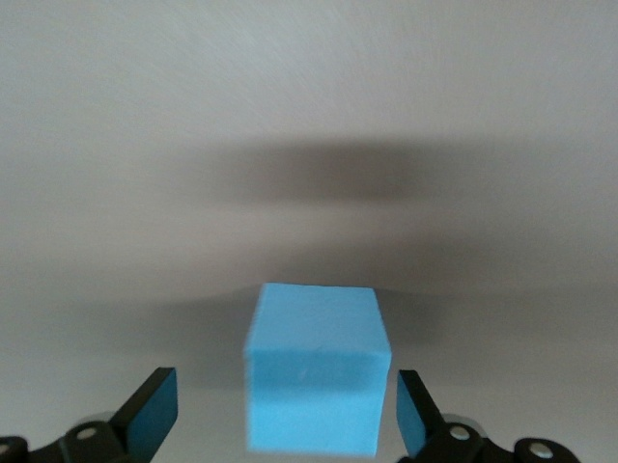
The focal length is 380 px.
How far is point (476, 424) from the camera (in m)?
0.247
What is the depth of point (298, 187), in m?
0.191
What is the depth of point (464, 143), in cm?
18.2
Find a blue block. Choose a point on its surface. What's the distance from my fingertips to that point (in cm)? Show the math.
Where the fingertips would meet: at (288, 377), depth ≈ 16.4 cm
Blue block: at (316, 349), depth ≈ 14.7 cm
Forward = object depth − fingertip depth = 14.7 − 16.4 = -1.7 cm
Right of the fingertips ≈ 1.2 cm
Down from the fingertips ≈ -1.8 cm
Distance = √(forward² + right² + down²) = √((-1.7)² + 1.2² + (-1.8)²) = 2.8 cm
